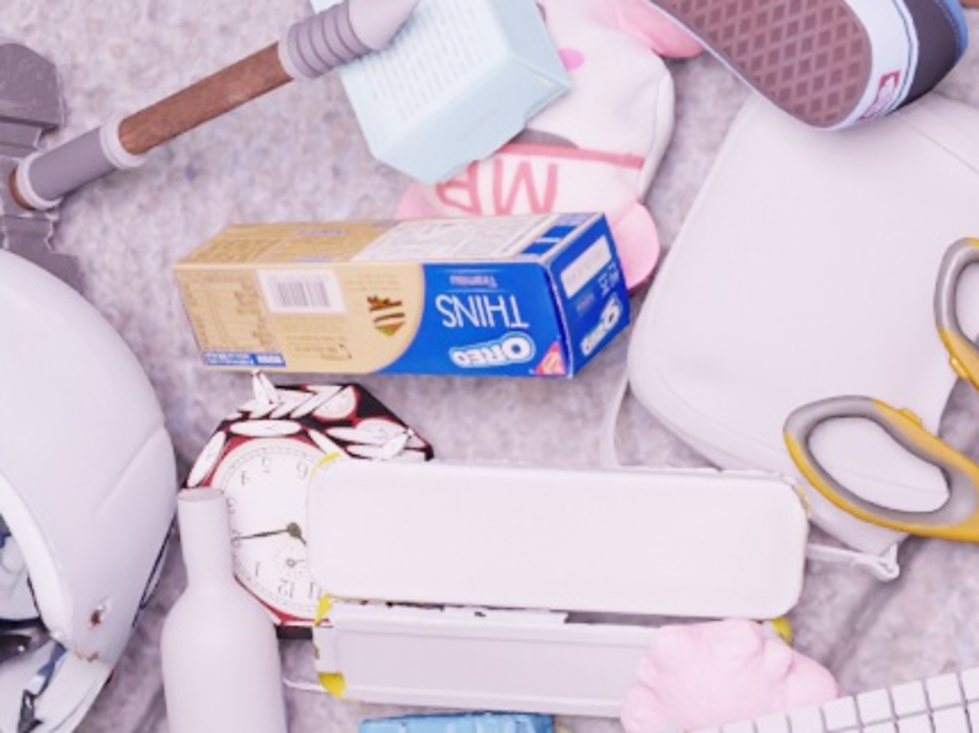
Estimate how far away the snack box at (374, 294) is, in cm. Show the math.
Endpoints: (185, 311), (629, 294)
Physical size ≈ 19.4 cm
Size in pixels = √((629 - 185)² + (311 - 294)²) = 444 px
Focal length ≈ 2090 px
Depth = focal length × physical size / size in pixels = 2090 × 19.4 / 444 = 91.3 cm
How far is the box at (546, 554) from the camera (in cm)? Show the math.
Endpoints: (311, 573), (803, 589)
Physical size ≈ 20.9 cm
Size in pixels = √((803 - 311)² + (589 - 573)²) = 492 px
Depth = focal length × physical size / size in pixels = 2090 × 20.9 / 492 = 88.8 cm
